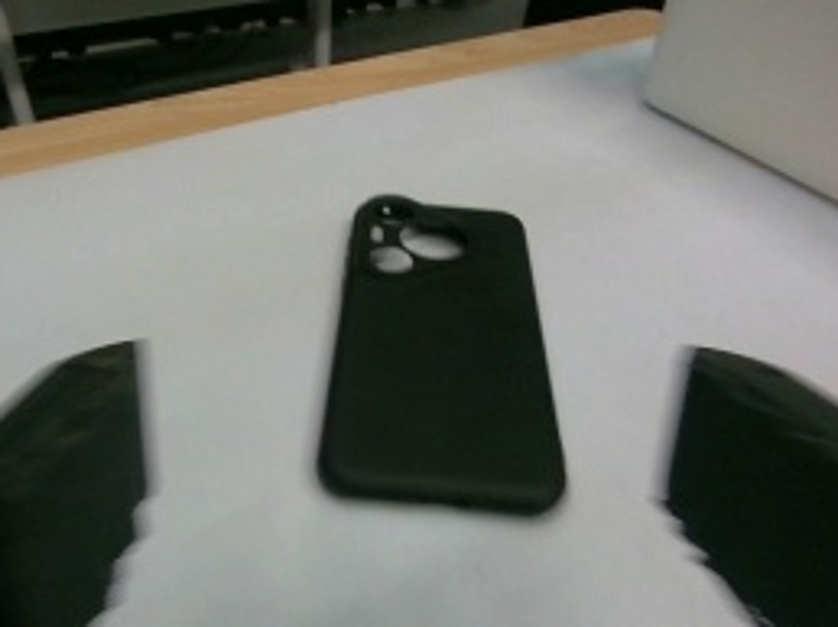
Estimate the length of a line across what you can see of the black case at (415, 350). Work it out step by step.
Actual size ≈ 7.5 cm
Edges: (336, 343), (546, 364)
Size in the image = √((546 - 336)² + (364 - 343)²) = 211 px
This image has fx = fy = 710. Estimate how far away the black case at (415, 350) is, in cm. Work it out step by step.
Distance from the camera = focal length × actual size / size in the image = 710 × 7.5 / 211 = 25.2 cm
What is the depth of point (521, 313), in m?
0.272
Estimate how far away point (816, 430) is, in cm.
7.4
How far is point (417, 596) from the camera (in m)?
0.196
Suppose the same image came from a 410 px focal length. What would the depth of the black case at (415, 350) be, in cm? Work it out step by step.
Distance from the camera = focal length × actual size / size in the image = 410 × 7.5 / 211 = 14.6 cm
